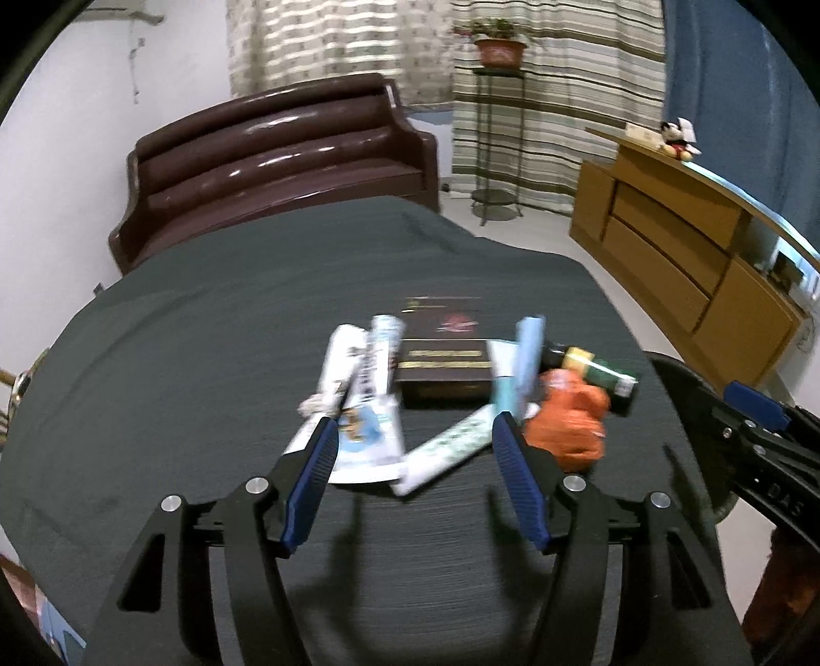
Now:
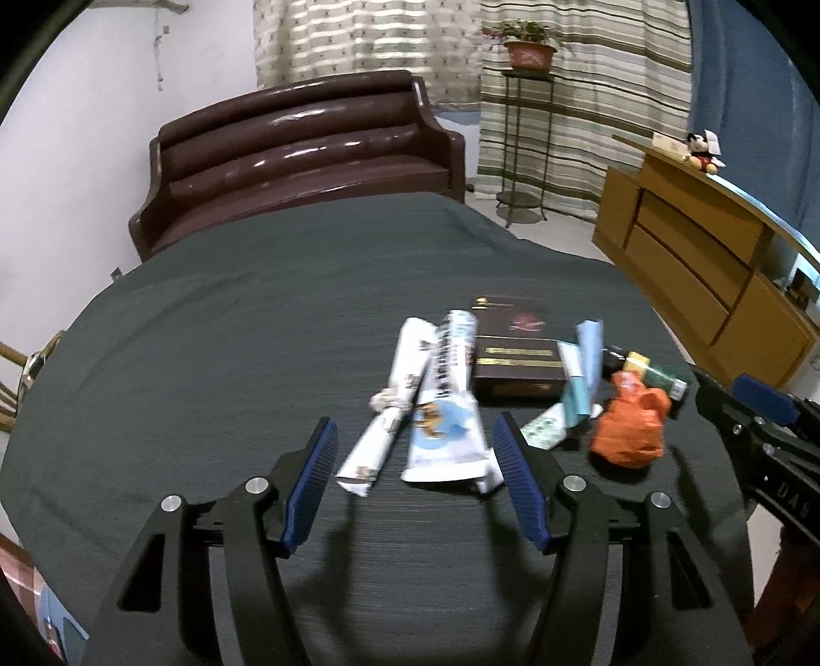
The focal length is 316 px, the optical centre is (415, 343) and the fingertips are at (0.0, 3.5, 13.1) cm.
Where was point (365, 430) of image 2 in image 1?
[295, 434]
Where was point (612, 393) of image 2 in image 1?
[542, 392]
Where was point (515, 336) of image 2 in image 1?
[443, 337]
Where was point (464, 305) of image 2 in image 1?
[396, 309]
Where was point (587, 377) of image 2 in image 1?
[517, 376]
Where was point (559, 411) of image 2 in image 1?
[488, 412]
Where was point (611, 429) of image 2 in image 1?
[536, 431]
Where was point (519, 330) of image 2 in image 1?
[448, 331]
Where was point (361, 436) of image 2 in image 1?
[291, 441]
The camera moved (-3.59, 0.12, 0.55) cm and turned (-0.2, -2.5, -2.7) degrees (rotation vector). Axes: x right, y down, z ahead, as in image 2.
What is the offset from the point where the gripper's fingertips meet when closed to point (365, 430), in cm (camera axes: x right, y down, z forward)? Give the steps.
Match in image 1: (295, 434)
Lens distortion: too large to triangulate
Estimated depth: about 17.1 cm
Right of the camera = (x - centre x) * depth / focal length = (365 - 415) * 17.1 / 316 = -2.7 cm
Down from the camera = (y - centre y) * depth / focal length = (430 - 343) * 17.1 / 316 = 4.7 cm
From the fingertips = (right, down, depth) - fingertips = (-2.7, 4.7, 17.1) - (0.0, 3.5, 13.1) = (-2.7, 1.2, 4.0) cm
If I closed now, would that point be between the fingertips? no
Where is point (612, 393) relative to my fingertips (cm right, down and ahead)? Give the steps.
Match in image 1: (542, 392)
Lens distortion: too large to triangulate
Estimated depth: about 17.9 cm
Right of the camera: about 13.2 cm
Down from the camera: about 3.3 cm
From the fingertips = (right, down, depth) - fingertips = (13.2, 3.3, 17.9) - (0.0, 3.5, 13.1) = (13.2, -0.2, 4.8) cm
If I closed now, would that point be between the fingertips? no
